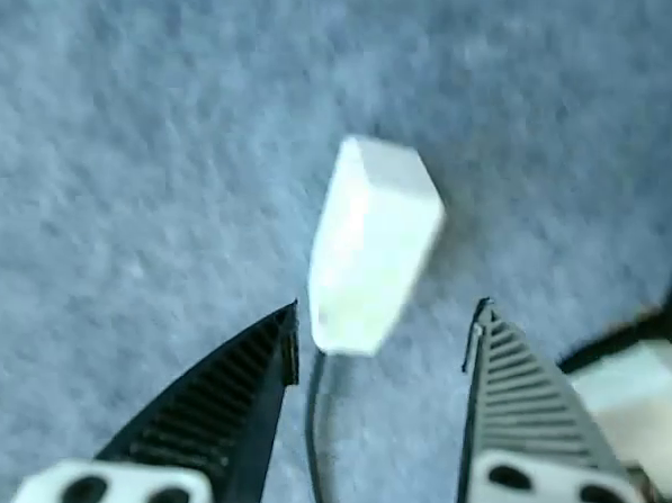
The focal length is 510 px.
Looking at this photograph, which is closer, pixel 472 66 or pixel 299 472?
pixel 472 66

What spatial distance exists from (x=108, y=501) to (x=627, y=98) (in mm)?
145

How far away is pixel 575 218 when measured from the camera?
0.151 meters

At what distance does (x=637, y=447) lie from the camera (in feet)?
0.583

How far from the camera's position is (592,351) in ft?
0.578

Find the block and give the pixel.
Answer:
(373, 243)

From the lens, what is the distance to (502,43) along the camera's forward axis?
12.3 cm

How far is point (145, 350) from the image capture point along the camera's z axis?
15.9 centimetres

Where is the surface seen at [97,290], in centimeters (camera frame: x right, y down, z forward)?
(-6.9, 1.1, 14.6)

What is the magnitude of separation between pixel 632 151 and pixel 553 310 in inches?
2.12

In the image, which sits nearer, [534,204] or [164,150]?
[164,150]

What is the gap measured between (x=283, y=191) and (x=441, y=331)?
0.235 feet

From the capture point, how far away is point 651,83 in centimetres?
13.3

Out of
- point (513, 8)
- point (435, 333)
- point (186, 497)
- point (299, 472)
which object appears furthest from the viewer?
point (299, 472)

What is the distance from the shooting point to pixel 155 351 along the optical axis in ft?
0.523

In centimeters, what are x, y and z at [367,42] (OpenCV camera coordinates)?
(0.7, -4.9, 12.0)

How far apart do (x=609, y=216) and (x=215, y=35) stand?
120mm

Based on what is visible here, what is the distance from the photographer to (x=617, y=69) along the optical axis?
13.0cm
